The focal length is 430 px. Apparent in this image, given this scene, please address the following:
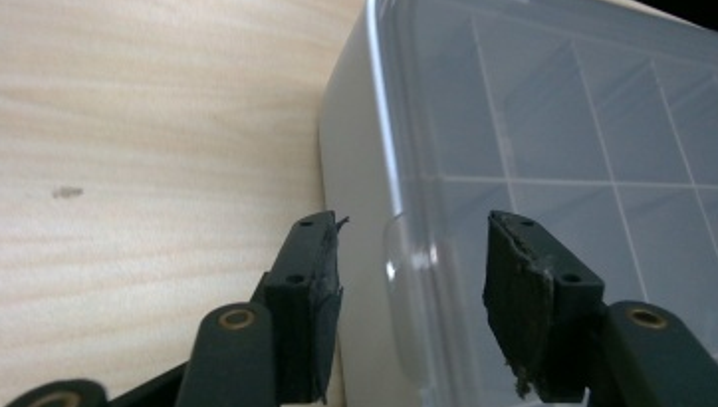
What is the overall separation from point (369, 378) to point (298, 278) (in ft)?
0.29

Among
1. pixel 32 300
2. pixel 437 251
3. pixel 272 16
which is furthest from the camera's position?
pixel 272 16

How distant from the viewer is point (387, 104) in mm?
124

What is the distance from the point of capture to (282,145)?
0.20 metres

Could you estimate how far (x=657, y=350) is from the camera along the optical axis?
2.30 inches

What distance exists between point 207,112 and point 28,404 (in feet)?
0.50

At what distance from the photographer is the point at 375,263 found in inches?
5.14

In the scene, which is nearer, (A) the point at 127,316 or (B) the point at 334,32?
(A) the point at 127,316

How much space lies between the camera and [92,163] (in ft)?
0.54

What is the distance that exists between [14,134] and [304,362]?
5.94 inches

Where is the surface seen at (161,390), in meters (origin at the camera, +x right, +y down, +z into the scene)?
(-0.030, 0.028, 0.065)

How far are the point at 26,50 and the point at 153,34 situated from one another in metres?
0.04

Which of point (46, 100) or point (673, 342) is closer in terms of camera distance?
point (673, 342)

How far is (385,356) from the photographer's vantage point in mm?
131

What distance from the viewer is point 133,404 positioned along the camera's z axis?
0.204 feet

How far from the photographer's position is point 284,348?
7.4 centimetres

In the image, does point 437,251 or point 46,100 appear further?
point 46,100

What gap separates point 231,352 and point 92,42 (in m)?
0.17

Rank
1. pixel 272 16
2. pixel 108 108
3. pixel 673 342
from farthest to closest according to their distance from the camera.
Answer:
pixel 272 16 > pixel 108 108 > pixel 673 342

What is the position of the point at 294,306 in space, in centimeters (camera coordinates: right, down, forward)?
(-1.1, 1.7, 7.2)

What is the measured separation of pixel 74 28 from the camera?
17.8 cm

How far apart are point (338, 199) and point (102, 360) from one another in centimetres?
10.0

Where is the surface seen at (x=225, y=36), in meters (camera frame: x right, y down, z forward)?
(-0.061, -0.077, 0.203)
